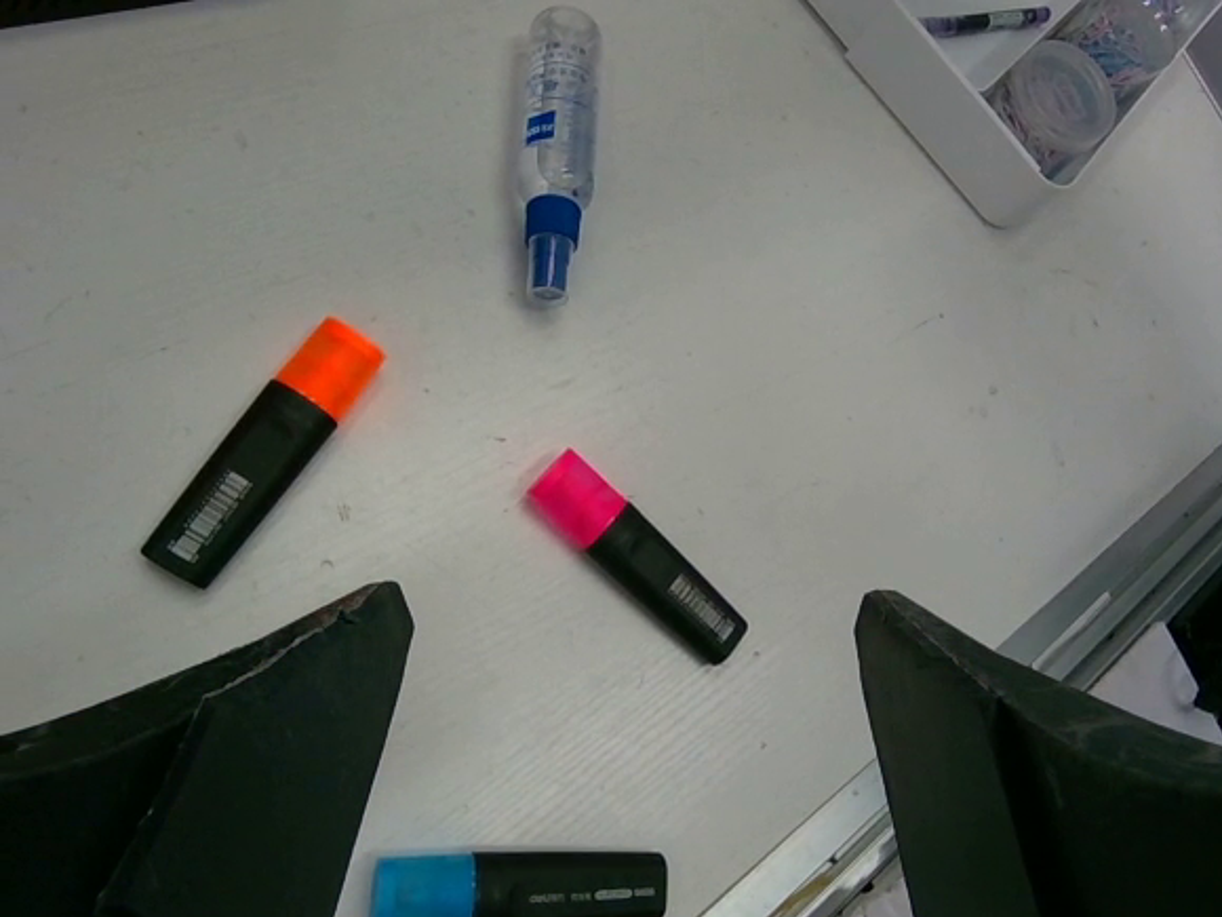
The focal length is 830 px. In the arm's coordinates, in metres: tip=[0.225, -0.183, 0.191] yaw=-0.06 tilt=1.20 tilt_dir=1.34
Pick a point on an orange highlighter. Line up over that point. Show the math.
Orange highlighter: pixel (264, 452)
Going straight down, the gripper lands at: (460, 682)
Error right in the picture ~ -0.075 m
Error up in the picture ~ 0.074 m
Picture right, in the arm's axes = (cos(yaw), sin(yaw)) = (cos(-0.06), sin(-0.06)) = (0.998, -0.060)
Picture up, in the arm's axes = (-sin(yaw), cos(yaw)) = (0.060, 0.998)
Move = error right * picture right + error up * picture up = -0.075 * (0.998, -0.060) + 0.074 * (0.060, 0.998) = (-0.070, 0.078) m
Target = tip + move = (0.225, -0.183) + (-0.070, 0.078) = (0.155, -0.105) m
Length of the move = sqrt((-0.070)**2 + 0.078**2) = 0.105 m
Lined up before the move (within 0.02 m)? 0.105 >= 0.02, so no
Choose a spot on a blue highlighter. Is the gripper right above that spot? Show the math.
Blue highlighter: pixel (517, 892)
Going straight down, the gripper lands at: (460, 682)
Error right in the picture ~ 0.022 m
Error up in the picture ~ -0.072 m
Picture right, in the arm's axes = (cos(yaw), sin(yaw)) = (cos(-0.06), sin(-0.06)) = (0.998, -0.060)
Picture up, in the arm's axes = (-sin(yaw), cos(yaw)) = (0.060, 0.998)
Move = error right * picture right + error up * picture up = 0.022 * (0.998, -0.060) + (-0.072) * (0.060, 0.998) = (0.018, -0.073) m
Target = tip + move = (0.225, -0.183) + (0.018, -0.073) = (0.243, -0.256) m
Length of the move = sqrt(0.018**2 + (-0.073)**2) = 0.075 m
Lined up (within 0.02 m)? 0.075 >= 0.02, so no
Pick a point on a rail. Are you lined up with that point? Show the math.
Rail: pixel (1096, 612)
Going straight down, the gripper lands at: (460, 682)
Error right in the picture ~ 0.327 m
Error up in the picture ~ 0.046 m
Picture right, in the arm's axes = (cos(yaw), sin(yaw)) = (cos(-0.06), sin(-0.06)) = (0.998, -0.060)
Picture up, in the arm's axes = (-sin(yaw), cos(yaw)) = (0.060, 0.998)
Move = error right * picture right + error up * picture up = 0.327 * (0.998, -0.060) + 0.046 * (0.060, 0.998) = (0.329, 0.026) m
Target = tip + move = (0.225, -0.183) + (0.329, 0.026) = (0.554, -0.157) m
Length of the move = sqrt(0.329**2 + 0.026**2) = 0.330 m
Lined up (within 0.02 m)? 0.330 >= 0.02, so no
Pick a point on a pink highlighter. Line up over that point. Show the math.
Pink highlighter: pixel (635, 553)
Going straight down, the gripper lands at: (460, 682)
Error right in the picture ~ 0.061 m
Error up in the picture ~ 0.051 m
Picture right, in the arm's axes = (cos(yaw), sin(yaw)) = (cos(-0.06), sin(-0.06)) = (0.998, -0.060)
Picture up, in the arm's axes = (-sin(yaw), cos(yaw)) = (0.060, 0.998)
Move = error right * picture right + error up * picture up = 0.061 * (0.998, -0.060) + 0.051 * (0.060, 0.998) = (0.064, 0.047) m
Target = tip + move = (0.225, -0.183) + (0.064, 0.047) = (0.289, -0.136) m
Length of the move = sqrt(0.064**2 + 0.047**2) = 0.079 m
Lined up before the move (within 0.02 m)? 0.079 >= 0.02, so no
